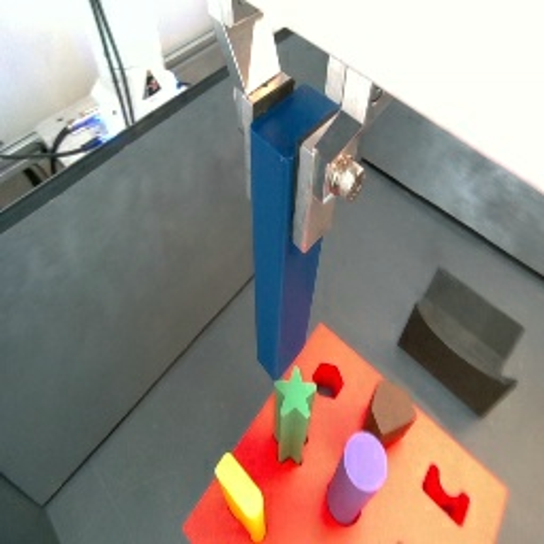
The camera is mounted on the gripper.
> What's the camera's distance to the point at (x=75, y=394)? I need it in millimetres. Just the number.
382
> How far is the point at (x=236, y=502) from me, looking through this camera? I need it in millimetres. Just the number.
237
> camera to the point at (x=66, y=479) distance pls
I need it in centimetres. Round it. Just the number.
38
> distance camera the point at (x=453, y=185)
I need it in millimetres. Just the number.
565
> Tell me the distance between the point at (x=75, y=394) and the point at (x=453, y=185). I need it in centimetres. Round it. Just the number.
61
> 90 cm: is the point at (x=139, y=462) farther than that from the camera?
No
